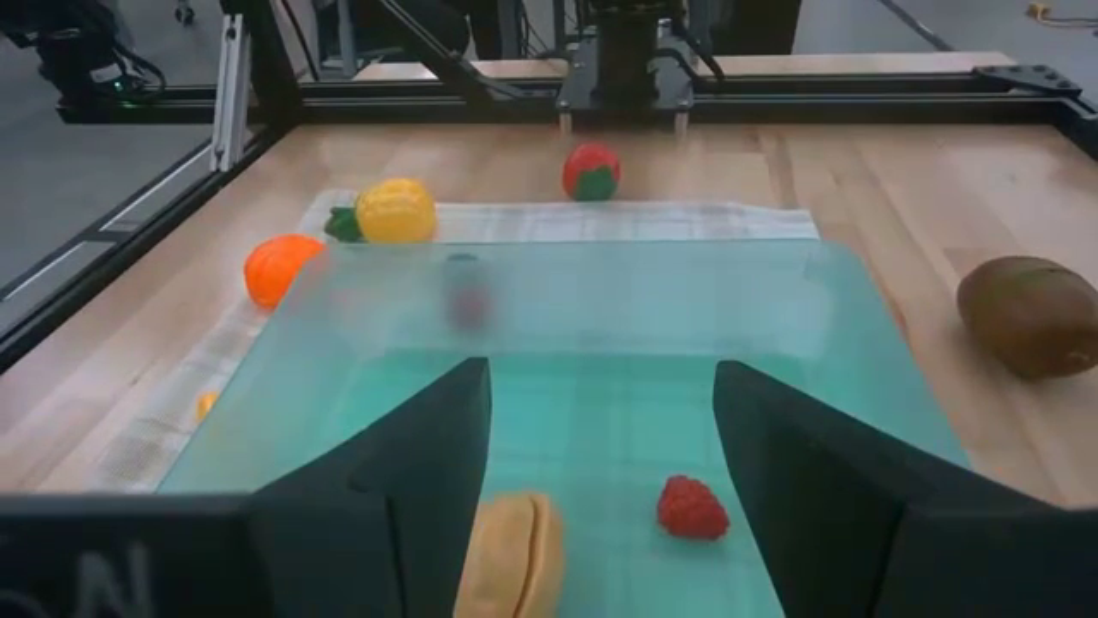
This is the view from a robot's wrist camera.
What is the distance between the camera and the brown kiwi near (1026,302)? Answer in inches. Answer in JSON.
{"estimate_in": 10.2}
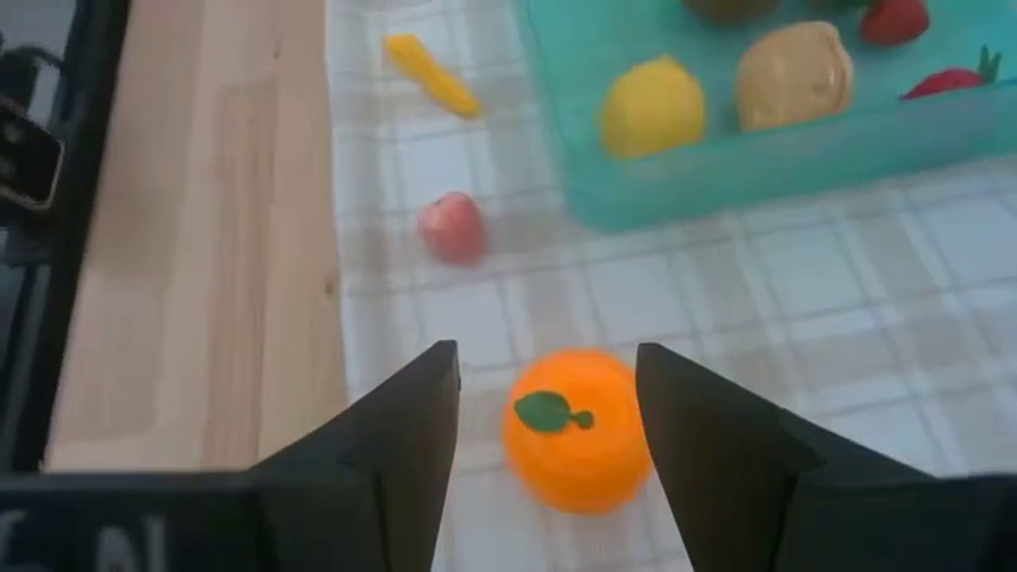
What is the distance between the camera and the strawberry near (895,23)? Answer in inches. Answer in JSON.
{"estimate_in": 9.2}
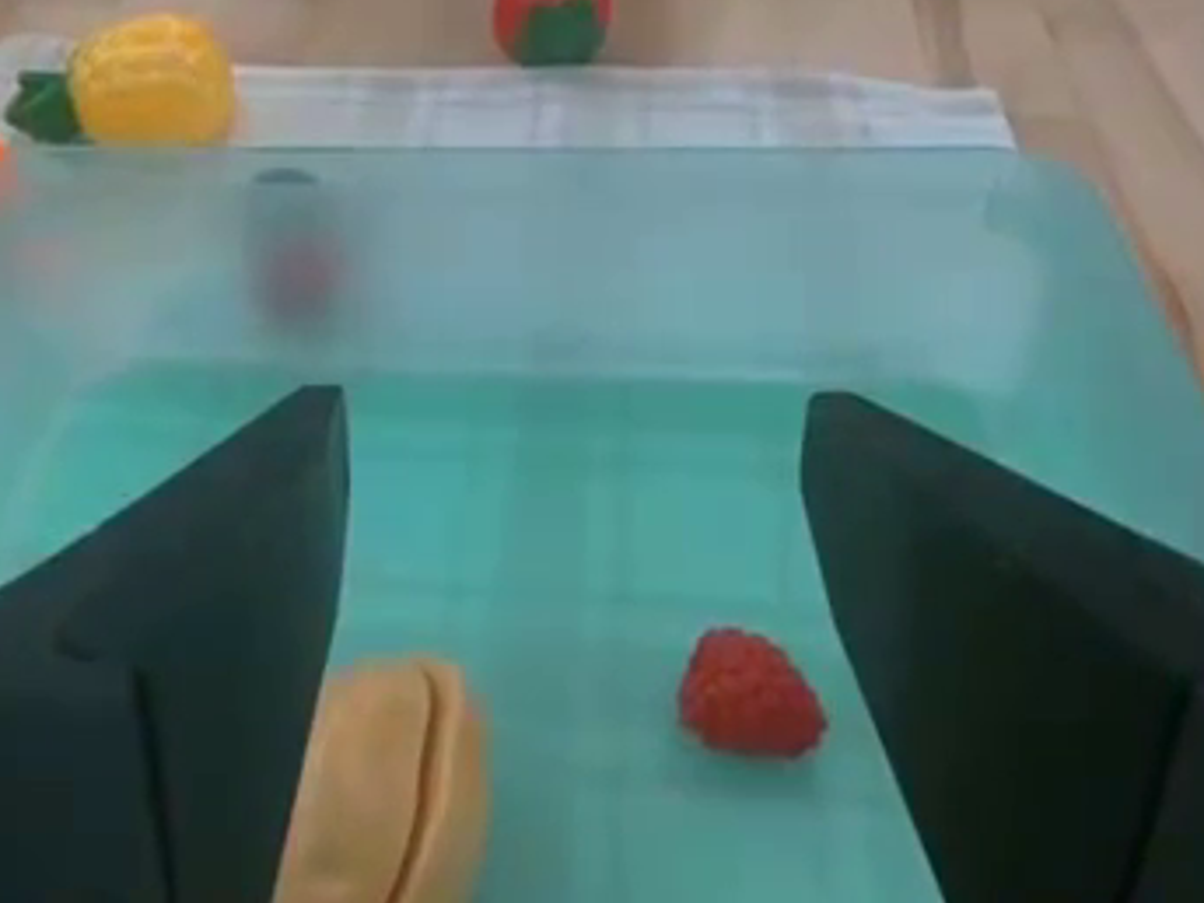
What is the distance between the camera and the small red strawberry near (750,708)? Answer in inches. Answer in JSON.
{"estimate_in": 8.3}
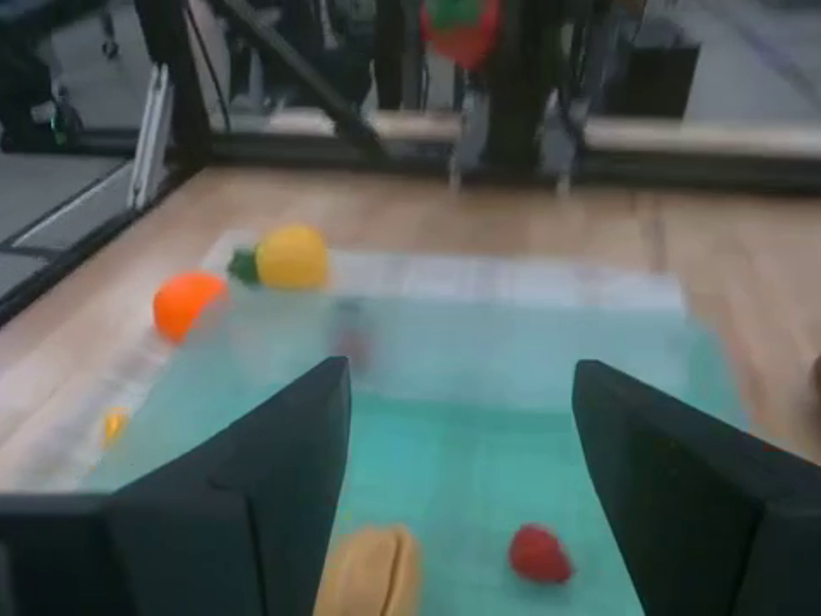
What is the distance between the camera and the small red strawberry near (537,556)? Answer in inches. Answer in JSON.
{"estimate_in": 9.0}
